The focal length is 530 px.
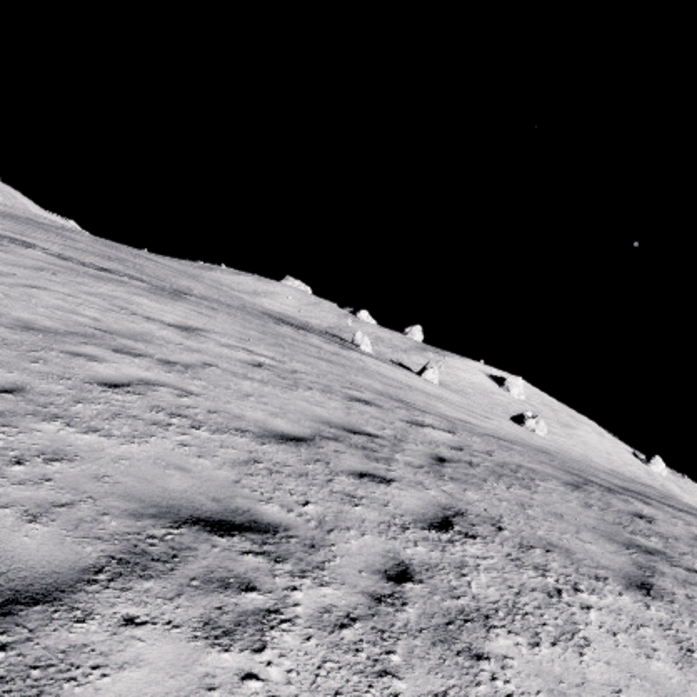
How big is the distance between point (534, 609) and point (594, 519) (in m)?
4.03

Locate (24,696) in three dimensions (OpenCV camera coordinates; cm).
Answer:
(-140, 149, 226)

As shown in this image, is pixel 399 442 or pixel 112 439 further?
pixel 399 442

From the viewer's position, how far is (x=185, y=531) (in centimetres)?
388

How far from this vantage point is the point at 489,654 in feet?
12.1

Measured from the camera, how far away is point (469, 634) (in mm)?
3822

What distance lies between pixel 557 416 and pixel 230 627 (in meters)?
82.0

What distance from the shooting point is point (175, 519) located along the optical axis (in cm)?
399

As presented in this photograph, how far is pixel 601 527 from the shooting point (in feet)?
24.9

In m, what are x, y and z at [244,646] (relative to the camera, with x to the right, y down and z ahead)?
(-0.58, 1.65, 2.98)

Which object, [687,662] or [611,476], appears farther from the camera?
[611,476]

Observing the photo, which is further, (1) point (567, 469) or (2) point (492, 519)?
(1) point (567, 469)

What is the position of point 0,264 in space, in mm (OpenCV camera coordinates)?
(-7572, -1820, 11177)

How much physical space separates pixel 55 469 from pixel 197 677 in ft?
7.26

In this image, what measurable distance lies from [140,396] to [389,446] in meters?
3.69

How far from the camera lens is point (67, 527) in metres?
3.46

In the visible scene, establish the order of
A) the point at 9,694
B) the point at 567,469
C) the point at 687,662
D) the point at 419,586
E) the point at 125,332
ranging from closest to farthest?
the point at 9,694
the point at 419,586
the point at 687,662
the point at 125,332
the point at 567,469

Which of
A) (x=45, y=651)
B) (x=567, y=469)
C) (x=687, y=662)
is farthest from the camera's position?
(x=567, y=469)

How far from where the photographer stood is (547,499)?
8098mm

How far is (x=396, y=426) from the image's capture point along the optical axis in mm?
9574

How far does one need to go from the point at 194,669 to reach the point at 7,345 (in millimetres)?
5340

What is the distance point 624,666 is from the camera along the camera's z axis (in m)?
4.11

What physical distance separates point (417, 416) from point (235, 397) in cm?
467
